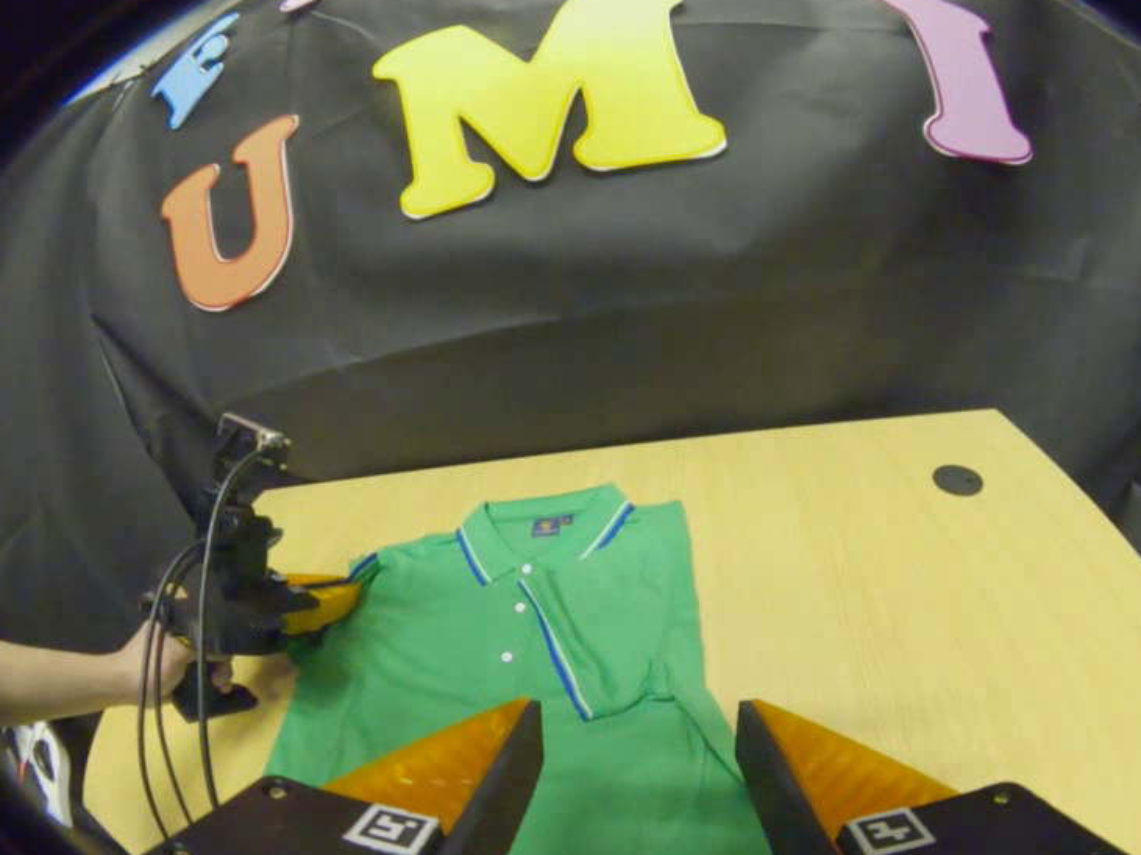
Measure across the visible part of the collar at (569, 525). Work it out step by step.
True span ≈ 17.3 cm
Edge pixels: (462, 548), (630, 512)
Apparent span = √((630 − 462)² + (548 − 512)²) = 172 px
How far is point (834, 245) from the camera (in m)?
0.43
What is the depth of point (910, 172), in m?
0.36
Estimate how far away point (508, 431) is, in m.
0.61
